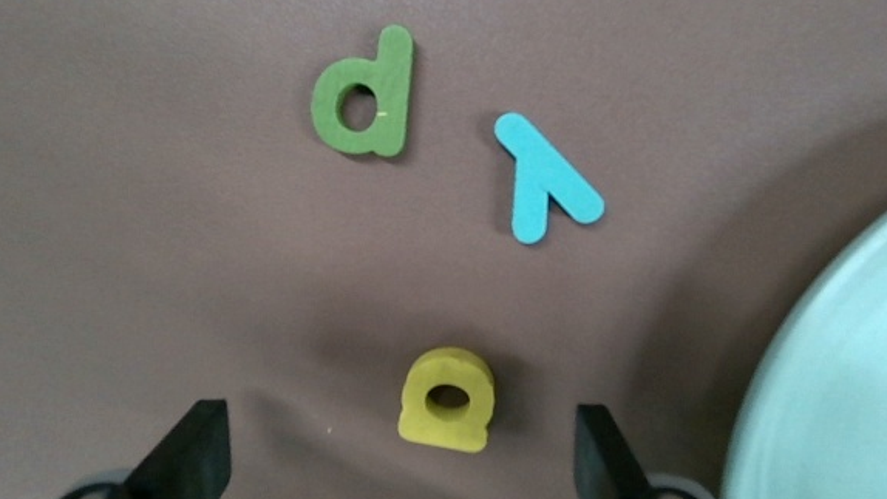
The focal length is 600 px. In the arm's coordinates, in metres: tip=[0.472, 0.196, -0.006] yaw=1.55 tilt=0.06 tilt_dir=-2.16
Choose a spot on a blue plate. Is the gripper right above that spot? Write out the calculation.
Blue plate: at (836, 428)
Going straight down, the gripper lands at: (407, 420)
Gap right in the picture ≈ 0.111 m
Gap up in the picture ≈ 0.001 m
Picture right, in the arm's axes = (cos(yaw), sin(yaw)) = (cos(1.55), sin(1.55)) = (0.021, 1.000)
Picture up, in the arm's axes = (-sin(yaw), cos(yaw)) = (-1.000, 0.021)
Move = gap right × picture right + gap up × picture up = 0.111 × (0.021, 1.000) + 0.001 × (-1.000, 0.021) = (0.001, 0.111) m
New position = tip + move = (0.472, 0.196) + (0.001, 0.111) = (0.473, 0.307) m
Distance to move = √(0.001² + 0.111²) = 0.111 m
Lined up (within 0.02 m)? 0.111 ≥ 0.02, so no
